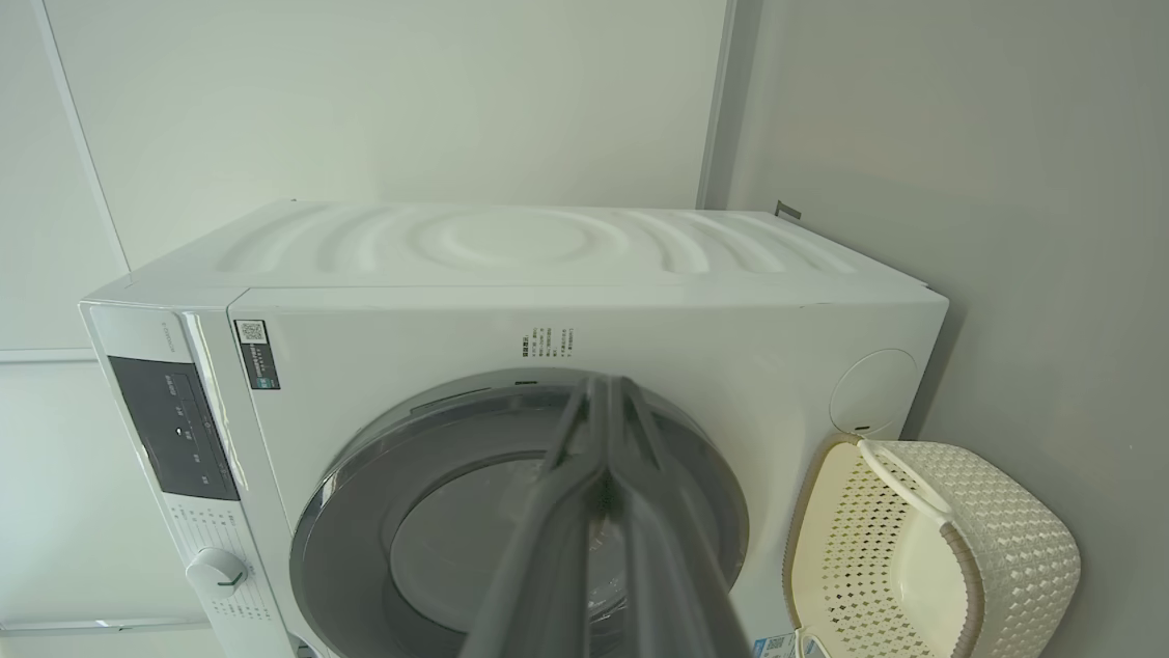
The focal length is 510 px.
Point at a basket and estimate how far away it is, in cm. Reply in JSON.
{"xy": [933, 554], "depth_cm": 52.8}
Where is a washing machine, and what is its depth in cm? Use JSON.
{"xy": [346, 352], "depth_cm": 42.1}
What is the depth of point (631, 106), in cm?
88.6
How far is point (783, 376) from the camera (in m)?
0.49
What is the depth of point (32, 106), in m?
0.75
